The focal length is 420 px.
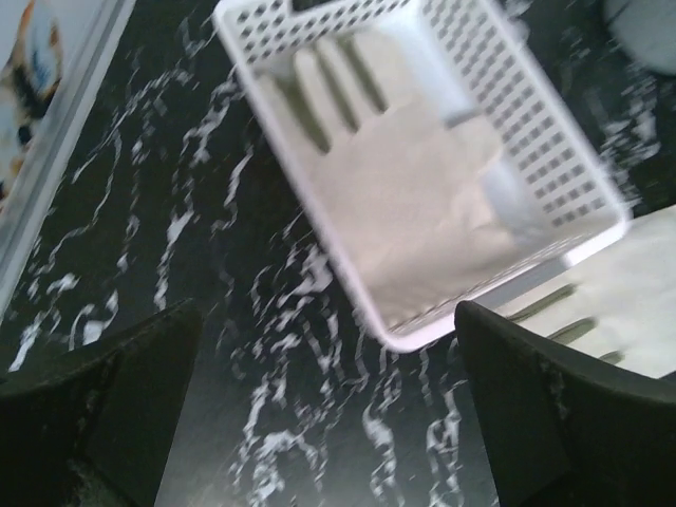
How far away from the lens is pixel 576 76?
0.42 meters

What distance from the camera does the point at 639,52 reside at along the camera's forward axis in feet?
1.41

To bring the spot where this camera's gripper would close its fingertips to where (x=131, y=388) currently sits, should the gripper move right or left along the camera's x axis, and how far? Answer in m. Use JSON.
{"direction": "left", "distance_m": 0.047}

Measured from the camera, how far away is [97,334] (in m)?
0.33

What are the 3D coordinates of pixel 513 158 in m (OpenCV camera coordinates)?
(0.167, -0.089, 0.375)

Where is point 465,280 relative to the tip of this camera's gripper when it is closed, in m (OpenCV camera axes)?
(0.107, 0.000, 0.175)

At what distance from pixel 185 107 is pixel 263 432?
0.967ft

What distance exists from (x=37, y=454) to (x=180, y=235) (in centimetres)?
30.4

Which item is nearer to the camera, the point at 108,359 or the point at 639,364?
the point at 108,359

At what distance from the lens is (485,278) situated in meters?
0.32

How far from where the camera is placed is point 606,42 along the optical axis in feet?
1.43

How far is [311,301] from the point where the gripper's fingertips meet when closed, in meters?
0.20

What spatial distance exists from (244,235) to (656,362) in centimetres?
37.9

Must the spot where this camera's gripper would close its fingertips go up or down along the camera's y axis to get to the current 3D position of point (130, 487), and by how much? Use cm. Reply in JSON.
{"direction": "down", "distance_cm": 3.7}

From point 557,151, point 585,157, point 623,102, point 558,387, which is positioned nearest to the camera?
point 558,387

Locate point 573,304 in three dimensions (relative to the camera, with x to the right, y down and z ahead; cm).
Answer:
(21.3, 4.2, 36.0)

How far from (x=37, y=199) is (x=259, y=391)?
27.4 cm

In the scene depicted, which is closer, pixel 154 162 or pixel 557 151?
pixel 557 151

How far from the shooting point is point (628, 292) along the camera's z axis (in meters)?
0.37

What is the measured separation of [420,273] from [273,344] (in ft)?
0.44

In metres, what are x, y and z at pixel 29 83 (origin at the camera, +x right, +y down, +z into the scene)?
(-0.282, -0.163, 0.384)

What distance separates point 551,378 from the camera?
0.09 m

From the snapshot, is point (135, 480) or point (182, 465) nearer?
point (135, 480)

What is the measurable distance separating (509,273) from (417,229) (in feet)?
0.26

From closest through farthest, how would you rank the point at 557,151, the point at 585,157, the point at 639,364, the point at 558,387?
the point at 558,387 < the point at 585,157 < the point at 557,151 < the point at 639,364

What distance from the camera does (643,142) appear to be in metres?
0.41

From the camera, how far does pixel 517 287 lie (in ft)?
0.93
